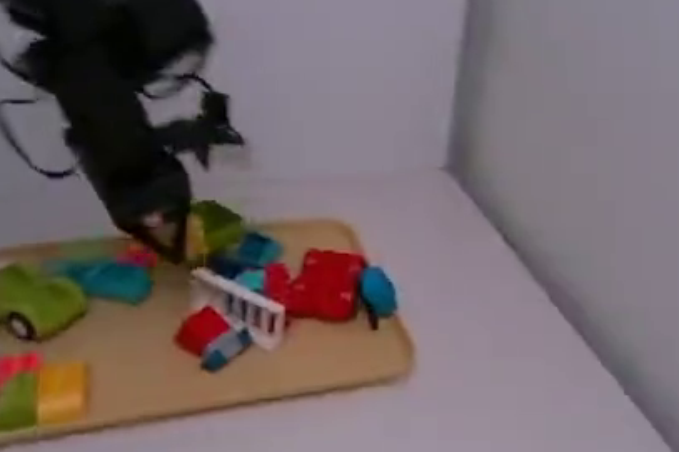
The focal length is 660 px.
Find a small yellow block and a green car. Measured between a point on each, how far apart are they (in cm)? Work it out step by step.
Small yellow block: pixel (62, 382), depth ≈ 49.3 cm
Green car: pixel (37, 304), depth ≈ 56.1 cm
Offset in the image plane ≈ 7.8 cm
Depth offset = 56.1 - 49.3 = 6.8 cm
Straight-line distance = sqrt(offset in the image plane^2 + depth offset^2) = sqrt(7.8^2 + 6.8^2) = 10.3 cm
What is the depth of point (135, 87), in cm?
49.3
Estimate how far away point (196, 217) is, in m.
0.66
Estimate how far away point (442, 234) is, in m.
0.77
